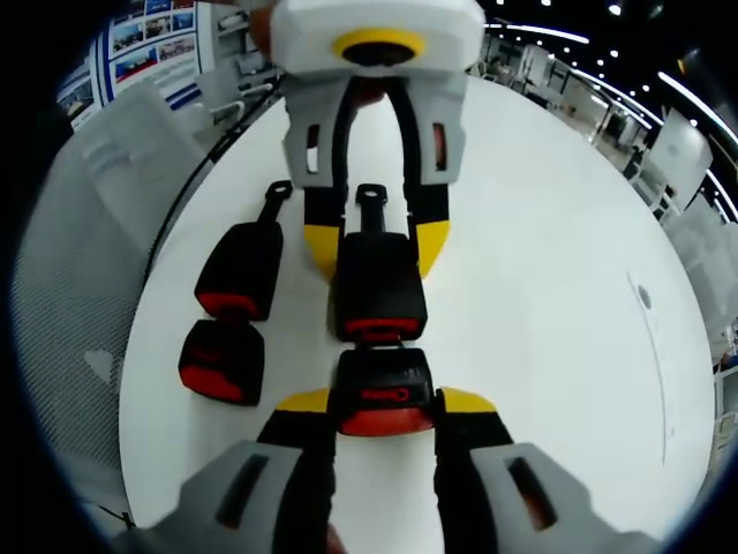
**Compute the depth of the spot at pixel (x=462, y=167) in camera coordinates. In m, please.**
0.271 meters.

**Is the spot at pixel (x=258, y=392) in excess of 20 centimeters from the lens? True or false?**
False.

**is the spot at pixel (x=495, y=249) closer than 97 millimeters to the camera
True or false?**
False.

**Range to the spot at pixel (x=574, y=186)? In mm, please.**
308 millimeters.

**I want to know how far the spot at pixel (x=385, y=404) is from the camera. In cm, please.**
10.4 centimeters.

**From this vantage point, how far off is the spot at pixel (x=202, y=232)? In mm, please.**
191 millimeters.

